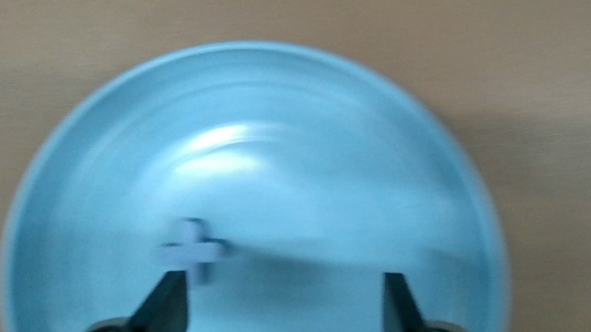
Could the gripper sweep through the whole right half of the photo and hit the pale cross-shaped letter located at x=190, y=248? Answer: no
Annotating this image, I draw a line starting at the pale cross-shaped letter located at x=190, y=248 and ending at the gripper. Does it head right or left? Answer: right
